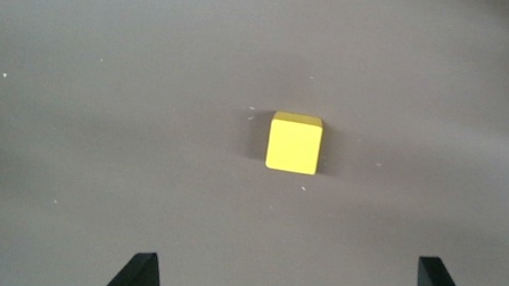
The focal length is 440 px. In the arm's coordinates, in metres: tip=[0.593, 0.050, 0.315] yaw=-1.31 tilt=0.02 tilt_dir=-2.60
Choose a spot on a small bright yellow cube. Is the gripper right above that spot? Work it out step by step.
Small bright yellow cube: pixel (294, 138)
Going straight down, the gripper lands at: (306, 131)
Offset right in the picture ≈ -0.012 m
Offset up in the picture ≈ -0.006 m
Picture right, in the arm's axes = (cos(yaw), sin(yaw)) = (cos(-1.31), sin(-1.31)) = (0.258, -0.966)
Picture up, in the arm's axes = (-sin(yaw), cos(yaw)) = (0.966, 0.258)
Move = offset right * picture right + offset up * picture up = -0.012 * (0.258, -0.966) + (-0.006) * (0.966, 0.258) = (-0.009, 0.010) m
Target = tip + move = (0.593, 0.050) + (-0.009, 0.010) = (0.584, 0.060) m
Length of the move = sqrt((-0.009)^2 + 0.010^2) = 0.013 m
Lined up (within 0.02 m)? 0.013 < 0.02, so yes
